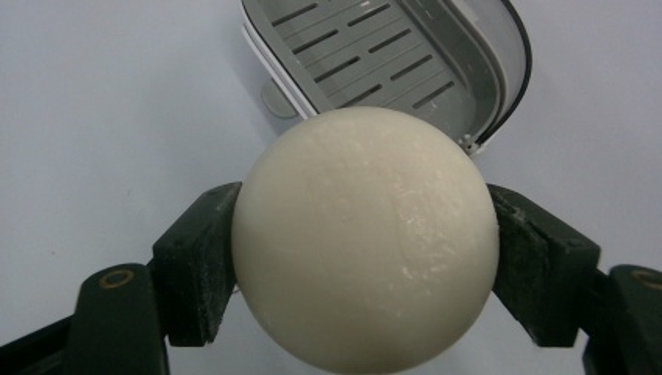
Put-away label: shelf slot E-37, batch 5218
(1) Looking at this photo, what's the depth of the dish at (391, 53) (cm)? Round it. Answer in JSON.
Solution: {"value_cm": 16}
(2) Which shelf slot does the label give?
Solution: The label gives shelf slot E-37.
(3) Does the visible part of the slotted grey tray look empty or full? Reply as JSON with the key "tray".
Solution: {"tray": "empty"}
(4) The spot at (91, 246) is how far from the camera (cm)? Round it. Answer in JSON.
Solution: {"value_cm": 19}
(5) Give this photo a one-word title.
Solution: Grasp
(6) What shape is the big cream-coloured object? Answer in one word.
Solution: Round
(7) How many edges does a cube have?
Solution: Twelve edges
